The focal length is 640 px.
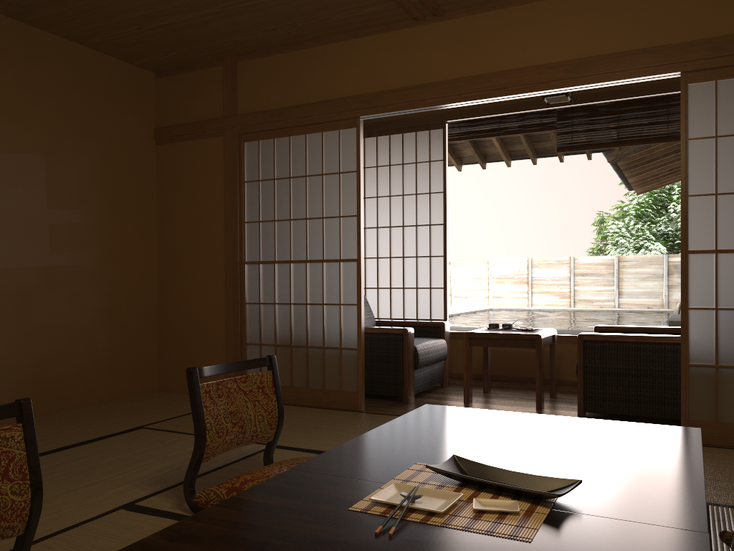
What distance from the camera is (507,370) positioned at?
5.44 metres

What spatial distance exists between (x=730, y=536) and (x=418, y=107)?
2901 mm

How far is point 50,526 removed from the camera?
2.25m

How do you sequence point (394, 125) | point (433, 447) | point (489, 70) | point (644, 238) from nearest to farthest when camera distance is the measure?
point (433, 447)
point (489, 70)
point (394, 125)
point (644, 238)

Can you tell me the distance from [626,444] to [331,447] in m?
1.71

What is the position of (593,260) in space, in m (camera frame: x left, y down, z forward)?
(-3.89, -0.48, 10.90)

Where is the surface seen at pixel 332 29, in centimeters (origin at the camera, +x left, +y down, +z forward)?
(22, -169, 414)

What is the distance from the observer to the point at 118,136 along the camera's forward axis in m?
4.67

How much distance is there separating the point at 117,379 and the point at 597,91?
4.32 m

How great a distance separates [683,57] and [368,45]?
1.87 meters

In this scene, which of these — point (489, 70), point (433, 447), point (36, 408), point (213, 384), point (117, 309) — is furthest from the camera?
point (117, 309)

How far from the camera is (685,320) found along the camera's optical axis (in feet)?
10.9

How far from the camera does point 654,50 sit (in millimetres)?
3357

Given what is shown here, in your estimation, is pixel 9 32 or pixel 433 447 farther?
pixel 9 32

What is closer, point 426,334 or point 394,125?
point 426,334

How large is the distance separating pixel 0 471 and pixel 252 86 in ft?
11.5

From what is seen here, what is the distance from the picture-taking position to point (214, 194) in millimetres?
4731

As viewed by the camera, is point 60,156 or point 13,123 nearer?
point 13,123

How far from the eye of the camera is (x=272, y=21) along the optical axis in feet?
13.2

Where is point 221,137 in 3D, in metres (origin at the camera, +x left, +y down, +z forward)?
(1.08, -1.11, 4.70)

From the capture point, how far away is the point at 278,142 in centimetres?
829

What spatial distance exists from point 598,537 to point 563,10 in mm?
3179

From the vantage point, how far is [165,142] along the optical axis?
194 inches
